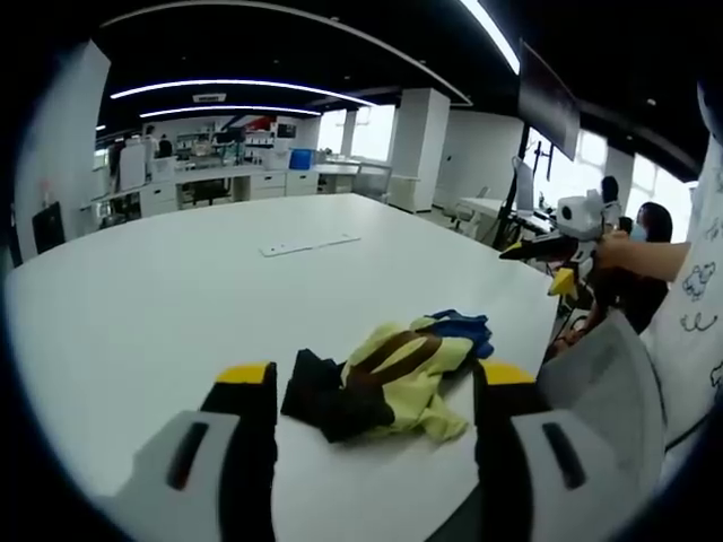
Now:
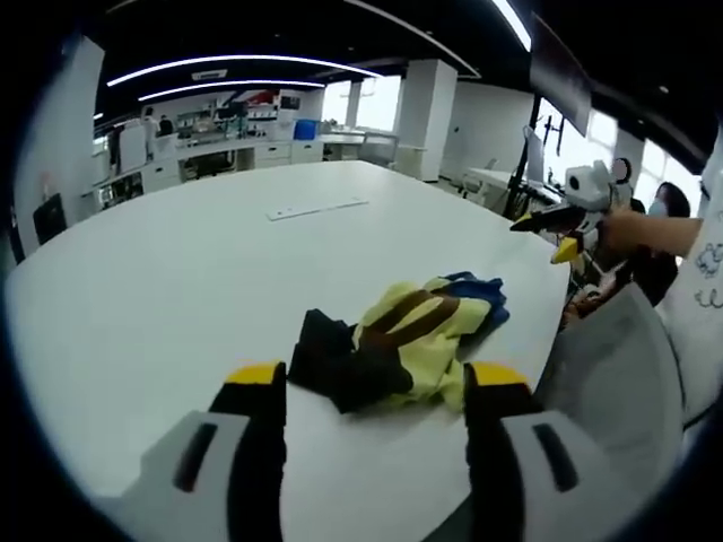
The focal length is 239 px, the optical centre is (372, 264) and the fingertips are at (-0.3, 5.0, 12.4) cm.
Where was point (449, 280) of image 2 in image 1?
[434, 319]
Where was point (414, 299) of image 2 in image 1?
[398, 340]
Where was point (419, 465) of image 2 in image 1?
[403, 488]
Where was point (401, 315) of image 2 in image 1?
[386, 355]
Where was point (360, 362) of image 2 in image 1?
[347, 398]
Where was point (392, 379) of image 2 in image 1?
[376, 414]
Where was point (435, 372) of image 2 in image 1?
[416, 407]
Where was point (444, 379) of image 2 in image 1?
[425, 413]
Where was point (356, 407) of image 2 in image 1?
[343, 437]
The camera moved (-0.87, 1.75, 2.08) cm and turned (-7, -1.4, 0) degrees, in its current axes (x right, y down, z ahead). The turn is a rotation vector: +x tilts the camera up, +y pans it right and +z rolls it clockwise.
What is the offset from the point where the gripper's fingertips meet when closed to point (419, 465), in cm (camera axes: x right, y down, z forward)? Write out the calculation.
Match in image 1: (403, 488)
Lens distortion: too large to triangulate
Depth by eye ≈ 15.2 cm
Right of the camera ≈ 4.2 cm
Down from the camera ≈ 18.0 cm
Offset = (right, down, depth) − fingertips = (4.2, 18.0, 15.2) − (-0.3, 5.0, 12.4) = (4.5, 13.0, 2.8) cm
Would the fingertips close on that exact spot? no
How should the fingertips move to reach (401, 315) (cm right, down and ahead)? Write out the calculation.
Match in image 1: (386, 355)
Lens distortion: small
Corrected for the turn = (386, 355) rotated by (7, 1.4, 0) degrees = (391, 323)
Parallax in x = 391 − 401 = -10 px
Pixels from centre = 391 − 372 = 19 px
Depth = (focal length × move right − pixels from centre × move ahead) ÷ parallax = (239 × (-0.87) − 19 × 2.08) ÷ (-10) = (-207.93 − 39.52) ÷ (-10) = -247.45 ÷ (-10) = 24.7 cm
Right of the camera = (x − centre x) × depth ÷ focal length = (401 − 372) × 24.7 ÷ 239 = 3.0 cm
Down from the camera = (y − centre y) × depth ÷ focal length = (315 − 264) × 24.7 ÷ 239 = 5.3 cm
Offset = (right, down, depth) − fingertips = (3.0, 5.3, 24.7) − (-0.3, 5.0, 12.4) = (3.3, 0.3, 12.3) cm
Would the fingertips close on that exact spot? no
